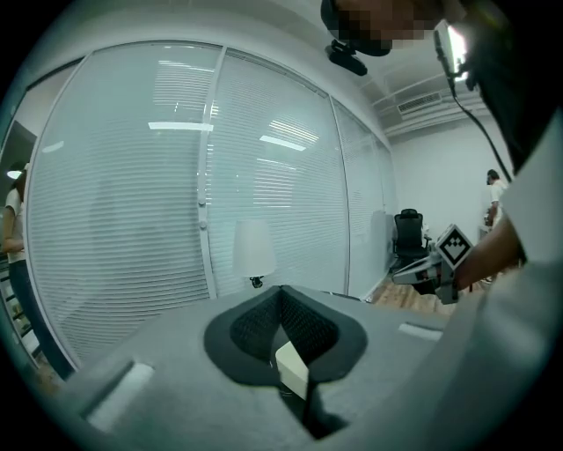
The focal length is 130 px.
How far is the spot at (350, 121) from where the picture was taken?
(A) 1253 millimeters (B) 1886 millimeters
(A) 1253 millimeters
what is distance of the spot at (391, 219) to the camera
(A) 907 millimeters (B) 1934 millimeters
(B) 1934 millimeters
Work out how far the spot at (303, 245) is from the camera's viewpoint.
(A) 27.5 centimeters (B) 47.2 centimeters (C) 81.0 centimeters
(C) 81.0 centimeters
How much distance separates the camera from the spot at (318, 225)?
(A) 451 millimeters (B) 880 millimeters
(B) 880 millimeters
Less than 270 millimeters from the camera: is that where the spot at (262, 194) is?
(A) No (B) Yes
(A) No
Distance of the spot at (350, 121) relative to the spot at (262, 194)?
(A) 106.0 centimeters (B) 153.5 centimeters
(B) 153.5 centimeters
